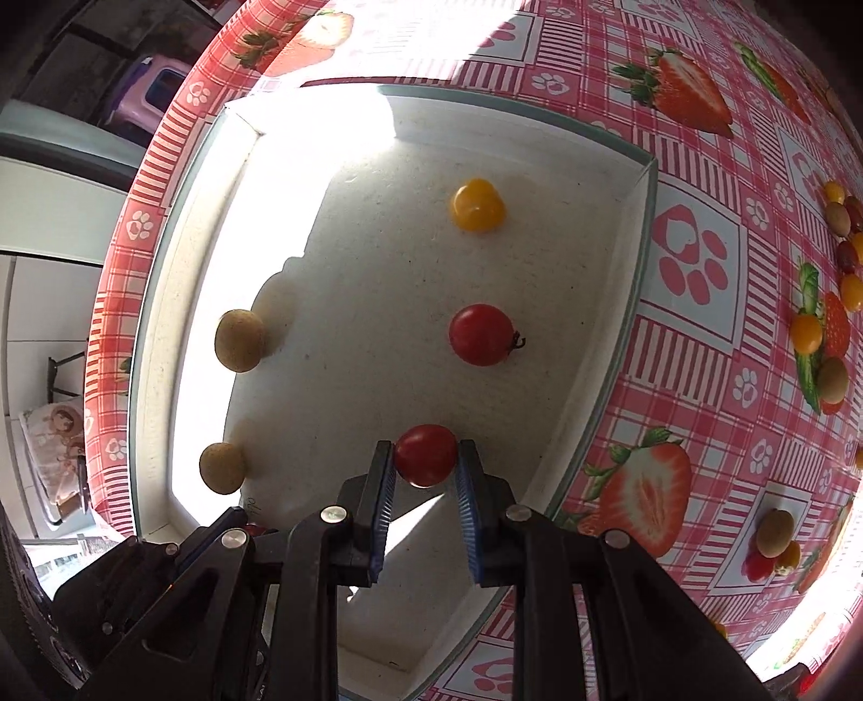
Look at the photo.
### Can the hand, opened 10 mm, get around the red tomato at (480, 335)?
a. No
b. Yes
a.

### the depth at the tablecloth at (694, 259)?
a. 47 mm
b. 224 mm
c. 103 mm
c.

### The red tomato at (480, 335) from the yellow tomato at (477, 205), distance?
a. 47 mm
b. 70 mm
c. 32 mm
a.

